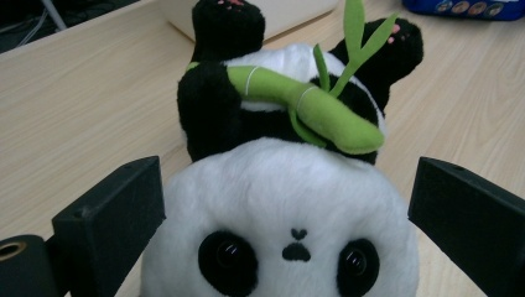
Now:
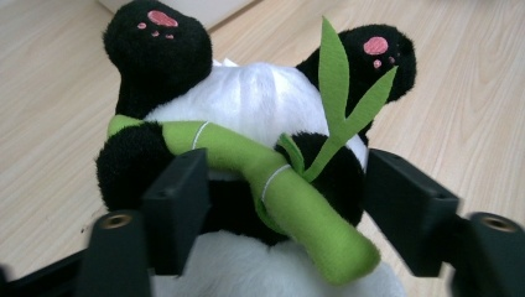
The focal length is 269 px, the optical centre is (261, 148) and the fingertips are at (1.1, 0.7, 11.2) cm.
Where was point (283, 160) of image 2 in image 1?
[314, 85]
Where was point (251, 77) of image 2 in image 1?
[293, 46]
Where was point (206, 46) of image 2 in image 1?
[261, 21]
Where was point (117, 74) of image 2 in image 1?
[177, 71]
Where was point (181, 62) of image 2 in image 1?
[244, 27]
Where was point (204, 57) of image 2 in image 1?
[259, 30]
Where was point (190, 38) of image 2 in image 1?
[252, 13]
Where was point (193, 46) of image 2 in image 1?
[254, 18]
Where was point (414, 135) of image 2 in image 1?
[431, 136]
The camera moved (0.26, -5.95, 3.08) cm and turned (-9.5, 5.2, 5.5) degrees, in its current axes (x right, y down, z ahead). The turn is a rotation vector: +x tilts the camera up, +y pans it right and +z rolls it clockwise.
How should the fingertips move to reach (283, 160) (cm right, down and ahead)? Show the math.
In image 1: (314, 85)
Lens distortion: small
Corrected for the turn = (314, 85) rotated by (9.5, -5.2, -5.5) degrees = (283, 33)
Shift in y = 33 - 160 = -127 px
Pixels from centre = 33 - 148 = -115 px
Depth = (focal length · move down - pixels from centre · move ahead) / shift = (269 · (-5.95) - (-115) · 3.08) / (-127) = (-1600.55 - (-354.2)) / (-127) = -1246.35 / (-127) = 9.8 cm
Right of the camera = (x - centre x) · depth / focal length = (283 - 261) · 9.8 / 269 = 0.8 cm
Down from the camera = (y - centre y) · depth / focal length = (160 - 148) · 9.8 / 269 = 0.4 cm
From the fingertips = (right, down, depth) - fingertips = (0.8, 0.4, 9.8) - (1.1, 0.7, 11.2) = (-0.3, -0.3, -1.4) cm
Between the fingers? yes
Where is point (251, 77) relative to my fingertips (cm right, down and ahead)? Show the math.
In image 1: (293, 46)
Lens distortion: small
Corrected for the turn = (293, 46) rotated by (9.5, -5.2, -5.5) degrees = (257, -10)
Shift in y = -10 - 77 = -87 px
Pixels from centre = -10 - 148 = -158 px
Depth = (focal length · move down - pixels from centre · move ahead) / shift = (269 · (-5.95) - (-158) · 3.08) / (-87) = (-1600.55 - (-486.64)) / (-87) = -1113.91 / (-87) = 12.8 cm
Right of the camera = (x - centre x) · depth / focal length = (251 - 261) · 12.8 / 269 = -0.5 cm
Down from the camera = (y - centre y) · depth / focal length = (77 - 148) · 12.8 / 269 = -3.4 cm
From the fingertips = (right, down, depth) - fingertips = (-0.5, -3.4, 12.8) - (1.1, 0.7, 11.2) = (-1.6, -4.1, 1.6) cm
Between the fingers? no
